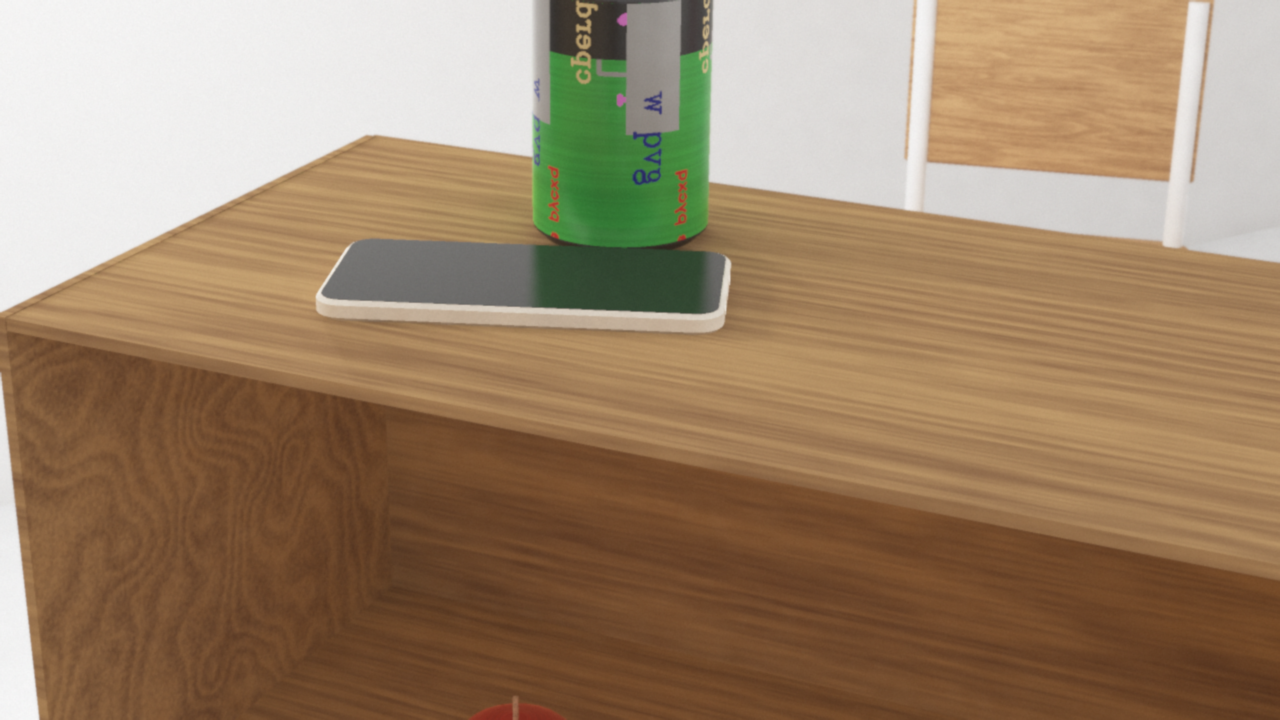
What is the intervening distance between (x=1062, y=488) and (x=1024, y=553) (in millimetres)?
297

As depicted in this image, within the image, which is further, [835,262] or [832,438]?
[835,262]

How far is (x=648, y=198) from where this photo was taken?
0.857 m

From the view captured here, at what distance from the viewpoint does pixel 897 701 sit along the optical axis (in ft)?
3.325

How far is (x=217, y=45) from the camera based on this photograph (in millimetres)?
3240

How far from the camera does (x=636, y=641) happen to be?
1.064m

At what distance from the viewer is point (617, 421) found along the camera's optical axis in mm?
713

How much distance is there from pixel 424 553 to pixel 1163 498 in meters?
0.521

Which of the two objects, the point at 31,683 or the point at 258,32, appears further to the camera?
the point at 258,32

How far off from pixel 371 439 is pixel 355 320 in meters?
0.281

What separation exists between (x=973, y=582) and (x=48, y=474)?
414 millimetres

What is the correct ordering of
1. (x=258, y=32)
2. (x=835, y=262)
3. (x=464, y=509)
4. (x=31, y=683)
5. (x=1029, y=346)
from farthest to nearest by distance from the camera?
1. (x=258, y=32)
2. (x=31, y=683)
3. (x=464, y=509)
4. (x=835, y=262)
5. (x=1029, y=346)

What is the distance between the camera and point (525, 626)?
3.539 feet

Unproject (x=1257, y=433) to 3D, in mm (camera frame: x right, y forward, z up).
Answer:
(206, 710, -25)

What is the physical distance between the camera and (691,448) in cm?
69.4

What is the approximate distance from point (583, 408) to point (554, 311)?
75mm

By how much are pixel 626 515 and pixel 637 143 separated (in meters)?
0.253

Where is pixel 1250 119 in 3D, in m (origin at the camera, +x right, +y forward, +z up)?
(1.293, 4.494, 0.509)

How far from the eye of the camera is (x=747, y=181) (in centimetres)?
385.4

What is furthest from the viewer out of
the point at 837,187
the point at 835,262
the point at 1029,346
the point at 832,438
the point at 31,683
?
the point at 837,187

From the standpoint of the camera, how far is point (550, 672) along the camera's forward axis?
1.037 m

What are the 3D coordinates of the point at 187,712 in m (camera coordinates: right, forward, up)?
(-0.204, 0.955, -0.159)
